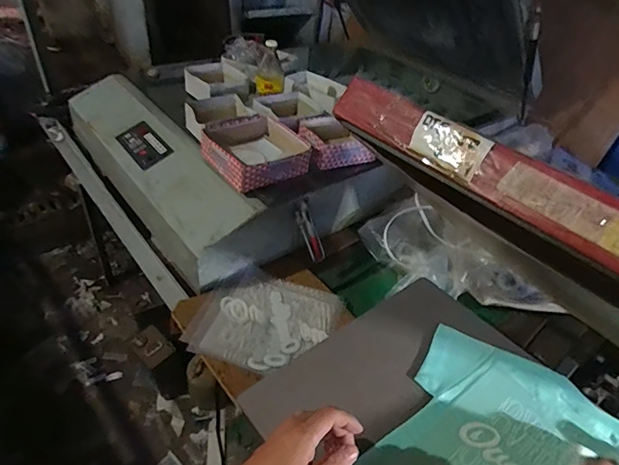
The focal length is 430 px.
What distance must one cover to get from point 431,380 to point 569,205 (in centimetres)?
39.7

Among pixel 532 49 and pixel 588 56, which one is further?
pixel 588 56

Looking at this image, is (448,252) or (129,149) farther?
(129,149)

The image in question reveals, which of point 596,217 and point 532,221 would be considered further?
point 532,221

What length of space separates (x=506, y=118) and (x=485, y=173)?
1.093 metres

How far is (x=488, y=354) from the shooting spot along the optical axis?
65.3cm

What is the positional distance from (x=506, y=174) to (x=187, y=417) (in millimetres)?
1518

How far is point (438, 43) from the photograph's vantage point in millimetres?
1389

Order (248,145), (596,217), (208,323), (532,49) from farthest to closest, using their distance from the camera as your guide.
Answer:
(532,49) → (248,145) → (208,323) → (596,217)

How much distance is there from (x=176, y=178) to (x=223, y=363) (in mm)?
404

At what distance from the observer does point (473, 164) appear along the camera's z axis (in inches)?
12.77

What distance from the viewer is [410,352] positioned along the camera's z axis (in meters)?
0.641

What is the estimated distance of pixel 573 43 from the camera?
4.156 ft

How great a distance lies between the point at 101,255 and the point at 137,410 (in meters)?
0.896

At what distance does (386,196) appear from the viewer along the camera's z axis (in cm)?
105.2

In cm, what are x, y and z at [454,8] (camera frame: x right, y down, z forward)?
(40.4, -62.5, 119.9)

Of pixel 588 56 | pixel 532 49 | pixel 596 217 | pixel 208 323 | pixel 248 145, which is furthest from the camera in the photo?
pixel 588 56

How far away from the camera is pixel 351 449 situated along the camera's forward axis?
0.431 m

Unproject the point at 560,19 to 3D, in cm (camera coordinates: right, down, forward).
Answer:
(72.9, -61.7, 124.7)

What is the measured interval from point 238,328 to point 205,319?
6.0 centimetres

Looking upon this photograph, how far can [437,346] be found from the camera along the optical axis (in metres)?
0.656

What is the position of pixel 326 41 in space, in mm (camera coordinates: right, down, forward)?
(82, -907, 2044)

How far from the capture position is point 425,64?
5.043ft
